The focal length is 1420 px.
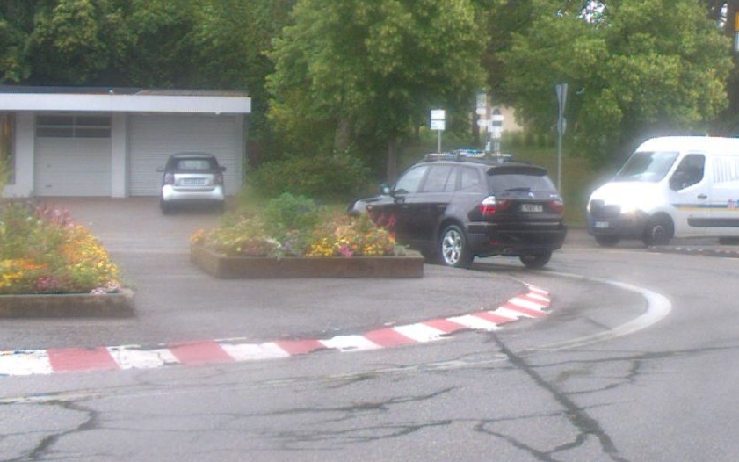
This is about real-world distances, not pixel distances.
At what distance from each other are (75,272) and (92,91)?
39.6 metres

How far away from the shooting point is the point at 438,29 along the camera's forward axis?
3589 cm

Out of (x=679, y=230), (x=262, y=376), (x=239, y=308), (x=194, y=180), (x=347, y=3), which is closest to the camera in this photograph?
(x=262, y=376)

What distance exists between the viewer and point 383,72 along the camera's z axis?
38.4 m

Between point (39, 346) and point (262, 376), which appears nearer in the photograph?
point (262, 376)

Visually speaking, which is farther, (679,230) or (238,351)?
(679,230)

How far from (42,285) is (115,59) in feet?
160

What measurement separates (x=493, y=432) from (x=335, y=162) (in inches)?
1336

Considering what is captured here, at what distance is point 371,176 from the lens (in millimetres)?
44515

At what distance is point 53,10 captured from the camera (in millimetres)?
58598

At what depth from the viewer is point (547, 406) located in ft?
30.5

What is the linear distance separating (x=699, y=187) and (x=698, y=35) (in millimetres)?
12036

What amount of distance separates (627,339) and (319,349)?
9.18ft

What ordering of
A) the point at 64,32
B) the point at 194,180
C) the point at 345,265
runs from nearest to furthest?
the point at 345,265, the point at 194,180, the point at 64,32

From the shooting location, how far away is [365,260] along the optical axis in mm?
17635

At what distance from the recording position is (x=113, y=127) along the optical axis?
1820 inches

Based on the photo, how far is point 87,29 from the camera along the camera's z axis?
191 feet

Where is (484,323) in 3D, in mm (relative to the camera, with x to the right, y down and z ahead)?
(1117, 857, 13837)

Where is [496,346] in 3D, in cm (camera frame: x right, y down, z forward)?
(111, 96, 1239)

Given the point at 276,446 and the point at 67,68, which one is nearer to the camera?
the point at 276,446

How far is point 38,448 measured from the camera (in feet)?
26.9

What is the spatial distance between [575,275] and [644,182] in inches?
414

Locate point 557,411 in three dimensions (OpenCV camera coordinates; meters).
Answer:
(1.20, 1.10, 9.09)
